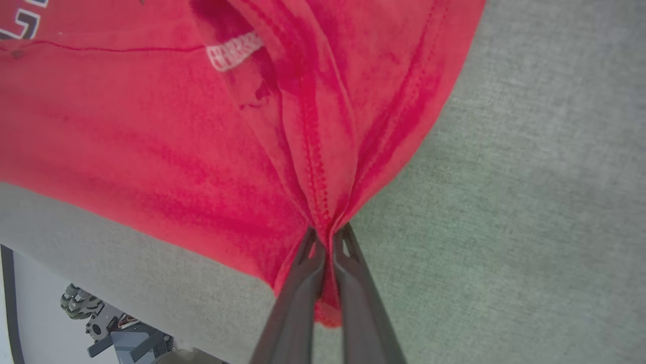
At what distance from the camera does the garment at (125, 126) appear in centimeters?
13.4 cm

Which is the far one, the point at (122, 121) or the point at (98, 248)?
the point at (98, 248)

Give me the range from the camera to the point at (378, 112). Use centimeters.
10.0 cm

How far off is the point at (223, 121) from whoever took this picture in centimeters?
12.0 cm

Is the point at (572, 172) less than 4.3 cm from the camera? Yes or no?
no

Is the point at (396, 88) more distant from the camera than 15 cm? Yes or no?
no

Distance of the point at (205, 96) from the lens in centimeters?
12.0 cm

